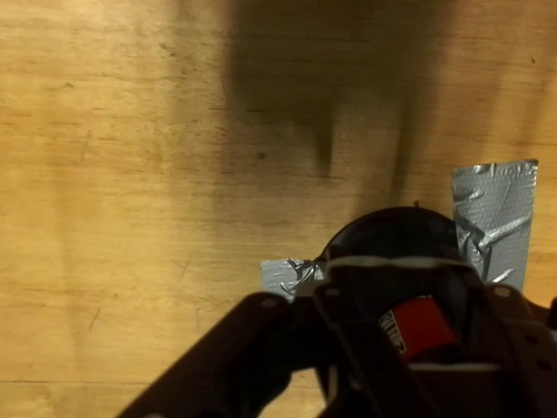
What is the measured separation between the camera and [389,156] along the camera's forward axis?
9.01 inches

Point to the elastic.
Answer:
(399, 262)

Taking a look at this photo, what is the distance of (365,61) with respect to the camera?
0.210 m

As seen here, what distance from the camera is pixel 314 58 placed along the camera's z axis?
8.26 inches

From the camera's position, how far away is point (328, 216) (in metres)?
0.243

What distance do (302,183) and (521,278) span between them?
0.504 feet

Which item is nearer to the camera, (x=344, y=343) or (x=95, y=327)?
(x=344, y=343)

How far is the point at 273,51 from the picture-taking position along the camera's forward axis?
0.209 meters

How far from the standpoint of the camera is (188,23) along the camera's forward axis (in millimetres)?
205

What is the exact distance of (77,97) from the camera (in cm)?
21.9

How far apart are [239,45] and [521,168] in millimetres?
167

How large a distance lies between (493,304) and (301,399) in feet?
0.716

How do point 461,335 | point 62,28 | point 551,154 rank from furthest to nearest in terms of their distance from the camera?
point 551,154, point 62,28, point 461,335

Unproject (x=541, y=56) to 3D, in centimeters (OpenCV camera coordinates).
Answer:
(13.4, -7.8, 20.8)

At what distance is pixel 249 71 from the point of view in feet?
0.698

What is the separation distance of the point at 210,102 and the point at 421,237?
0.134 metres

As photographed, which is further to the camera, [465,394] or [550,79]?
[550,79]

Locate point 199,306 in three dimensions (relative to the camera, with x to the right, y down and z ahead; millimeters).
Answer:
(-48, 60, 268)
